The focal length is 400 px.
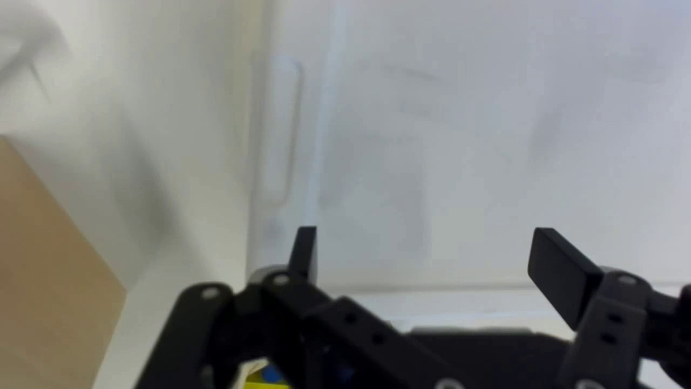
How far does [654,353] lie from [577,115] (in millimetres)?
217

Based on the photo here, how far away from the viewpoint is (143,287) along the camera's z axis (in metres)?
0.307

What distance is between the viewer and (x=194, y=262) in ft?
1.004

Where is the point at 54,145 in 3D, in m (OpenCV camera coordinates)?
(-0.181, -0.031, 0.244)

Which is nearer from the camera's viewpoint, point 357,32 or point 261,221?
point 357,32

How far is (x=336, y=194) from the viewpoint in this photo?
28.9 cm

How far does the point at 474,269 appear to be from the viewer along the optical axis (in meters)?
0.339

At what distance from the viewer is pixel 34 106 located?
0.760 feet

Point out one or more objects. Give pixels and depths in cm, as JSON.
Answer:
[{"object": "lid", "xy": [432, 151], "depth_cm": 28.5}]

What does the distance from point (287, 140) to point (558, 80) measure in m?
0.192

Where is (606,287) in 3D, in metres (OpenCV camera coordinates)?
(0.073, 0.026, 0.112)

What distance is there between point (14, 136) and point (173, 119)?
0.090 metres

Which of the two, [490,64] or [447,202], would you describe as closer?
[490,64]

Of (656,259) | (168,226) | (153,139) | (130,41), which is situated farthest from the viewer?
(656,259)

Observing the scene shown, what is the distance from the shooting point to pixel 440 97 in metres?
0.269

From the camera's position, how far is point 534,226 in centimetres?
32.7

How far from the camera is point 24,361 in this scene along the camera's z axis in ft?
0.639

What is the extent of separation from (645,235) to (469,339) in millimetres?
352
